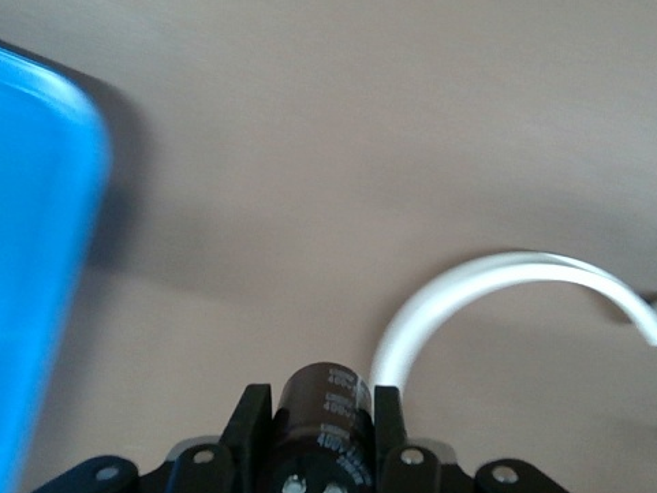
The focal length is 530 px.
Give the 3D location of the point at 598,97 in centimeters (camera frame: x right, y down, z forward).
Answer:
(13.4, -7.4, 25.3)

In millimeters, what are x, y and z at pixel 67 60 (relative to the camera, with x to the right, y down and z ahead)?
(-127, -91, 261)

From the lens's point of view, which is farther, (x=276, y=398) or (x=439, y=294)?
(x=276, y=398)

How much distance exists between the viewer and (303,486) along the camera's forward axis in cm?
12.3

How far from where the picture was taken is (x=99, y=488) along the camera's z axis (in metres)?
0.108

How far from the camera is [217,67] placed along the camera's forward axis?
25.8 cm

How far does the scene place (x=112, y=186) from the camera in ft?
0.900

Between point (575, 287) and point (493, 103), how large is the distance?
0.108 m

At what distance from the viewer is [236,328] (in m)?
0.291

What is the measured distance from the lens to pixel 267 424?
0.154 meters

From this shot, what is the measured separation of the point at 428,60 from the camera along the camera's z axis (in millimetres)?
253

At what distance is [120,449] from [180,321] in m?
0.089

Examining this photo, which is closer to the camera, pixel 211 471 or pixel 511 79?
pixel 211 471

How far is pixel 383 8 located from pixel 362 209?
0.098 meters

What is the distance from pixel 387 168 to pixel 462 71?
6.0 centimetres

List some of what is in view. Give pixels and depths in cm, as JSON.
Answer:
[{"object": "capacitor", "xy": [317, 445], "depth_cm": 12.2}]

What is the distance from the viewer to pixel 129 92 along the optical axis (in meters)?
0.263

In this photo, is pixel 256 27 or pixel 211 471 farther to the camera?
pixel 256 27
